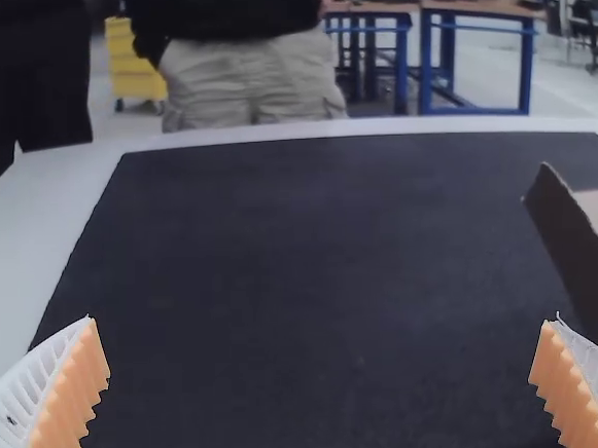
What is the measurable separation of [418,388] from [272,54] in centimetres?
85.2

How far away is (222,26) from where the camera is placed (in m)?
1.05

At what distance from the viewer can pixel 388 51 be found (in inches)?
178.40

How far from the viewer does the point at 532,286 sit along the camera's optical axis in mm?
522

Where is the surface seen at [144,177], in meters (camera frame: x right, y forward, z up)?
(-0.240, 0.850, 0.073)

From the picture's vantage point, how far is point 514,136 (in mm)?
1010

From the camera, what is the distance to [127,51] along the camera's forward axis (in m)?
4.39

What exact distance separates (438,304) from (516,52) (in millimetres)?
6932

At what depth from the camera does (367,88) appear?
432.9 cm

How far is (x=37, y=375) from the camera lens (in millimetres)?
103

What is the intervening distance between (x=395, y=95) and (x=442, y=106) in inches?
15.18

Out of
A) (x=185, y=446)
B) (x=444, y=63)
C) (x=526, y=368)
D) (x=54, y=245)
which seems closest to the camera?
(x=185, y=446)

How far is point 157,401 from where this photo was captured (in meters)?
0.40

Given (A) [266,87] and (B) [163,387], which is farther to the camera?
(A) [266,87]

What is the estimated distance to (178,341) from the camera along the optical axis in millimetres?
466

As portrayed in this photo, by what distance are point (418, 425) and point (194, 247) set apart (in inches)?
13.70

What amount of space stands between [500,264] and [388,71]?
402.9 cm

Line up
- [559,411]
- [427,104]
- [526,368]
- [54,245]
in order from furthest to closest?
[427,104] > [54,245] > [526,368] > [559,411]

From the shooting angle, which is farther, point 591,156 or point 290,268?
point 591,156

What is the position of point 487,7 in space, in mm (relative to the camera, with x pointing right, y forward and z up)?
(1128, 3052, 1331)

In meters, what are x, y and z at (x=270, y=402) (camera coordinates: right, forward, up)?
(-0.022, 0.394, -0.129)

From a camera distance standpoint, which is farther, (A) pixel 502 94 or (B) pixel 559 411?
(A) pixel 502 94

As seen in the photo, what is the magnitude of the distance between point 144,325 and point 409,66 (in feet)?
14.14
